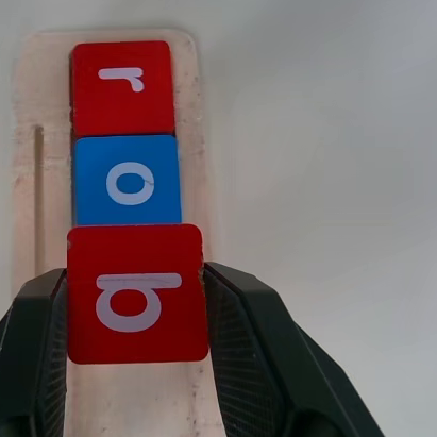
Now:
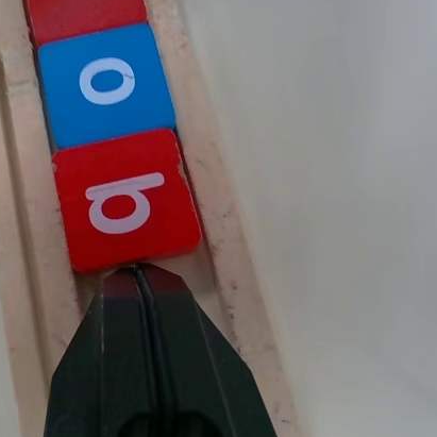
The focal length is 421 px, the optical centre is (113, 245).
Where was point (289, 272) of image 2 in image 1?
hidden
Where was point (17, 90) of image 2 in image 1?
[52, 165]
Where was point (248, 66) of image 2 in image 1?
[252, 171]
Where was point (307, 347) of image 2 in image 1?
hidden
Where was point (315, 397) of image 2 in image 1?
out of view
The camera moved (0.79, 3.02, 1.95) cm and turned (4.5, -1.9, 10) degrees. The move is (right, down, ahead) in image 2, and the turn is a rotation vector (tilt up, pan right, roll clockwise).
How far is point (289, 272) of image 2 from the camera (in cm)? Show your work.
Match in image 1: hidden, so can't triangulate
Depth ~ 10.8 cm
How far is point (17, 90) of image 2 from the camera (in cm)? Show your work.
Match in image 1: (52, 165)
Lens distortion: small
With the camera's turn undone = (52, 165) rotated by (-4.5, 1.9, -10) degrees = (57, 209)
Parallax in y = 209 - 90 = 119 px
Pixels from centre = 209 - 245 = -36 px
Depth = (focal length * move down - pixels from centre * move ahead) / parallax = (421 * 3.02 - (-36) * 1.95) / 119 = (1271.42 - (-70.2)) / 119 = 1341.62 / 119 = 11.3 cm
